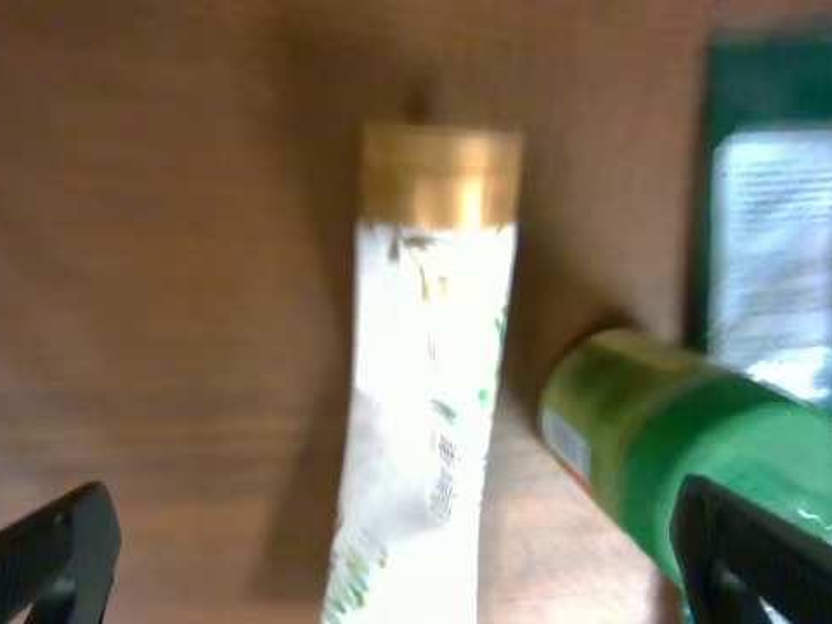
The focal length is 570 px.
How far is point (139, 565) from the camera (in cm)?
21.9
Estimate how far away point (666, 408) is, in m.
0.169
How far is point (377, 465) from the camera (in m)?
0.191
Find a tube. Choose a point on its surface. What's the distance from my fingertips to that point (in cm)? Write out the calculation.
Where the fingertips would meet: at (393, 512), depth ≈ 9.5 cm
Tube: at (441, 172), depth ≈ 15.9 cm
Ahead = object depth − fingertip depth = 15.9 − 9.5 = 6.4 cm
Right of the fingertips ≈ 1.3 cm
Down from the fingertips ≈ -7.3 cm
Distance = √(ahead² + right² + down²) = √(6.4² + 1.3² + (-7.3)²) = 9.8 cm
